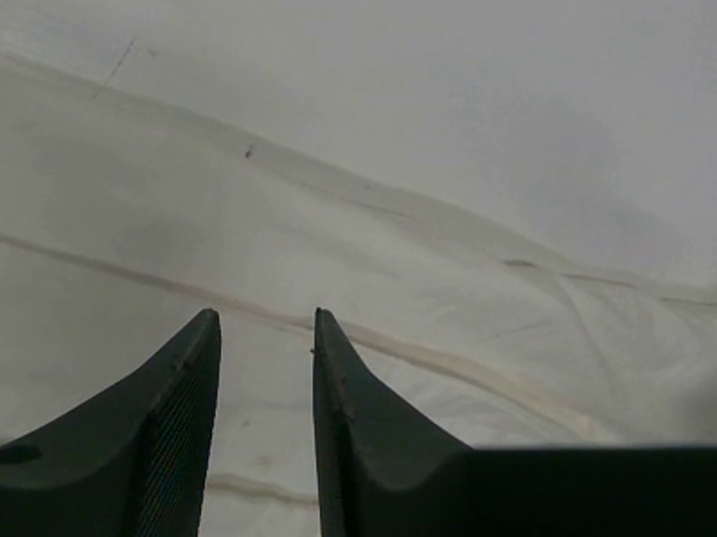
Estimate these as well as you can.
Please compute the straight-line distance between the surface at 230,534 and the surface at 133,87. Report lengths in mm. No need to be exact. Return JSON. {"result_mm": 175}
From the camera's point of view, is the surface at 230,534 or the surface at 592,255 farther away? Return JSON. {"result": "surface at 592,255"}
Which is more close to camera, the surface at 133,87 or the surface at 238,378? Return JSON. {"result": "surface at 133,87"}
The surface at 658,327 is how far from the camera, in mm? No need to be exact. Return JSON. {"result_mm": 391}
Give the 3D distance separating the surface at 153,124 and the surface at 658,327. Report lengths in mm. No need to be exact. Return JSON. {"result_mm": 292}
is the surface at 543,36 nearer to camera compared to the surface at 153,124
Return JSON. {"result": false}
Measure the surface at 238,378 to the surface at 592,255, straight line. Report lengths in mm. No need to be exact. Return JSON. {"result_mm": 185}
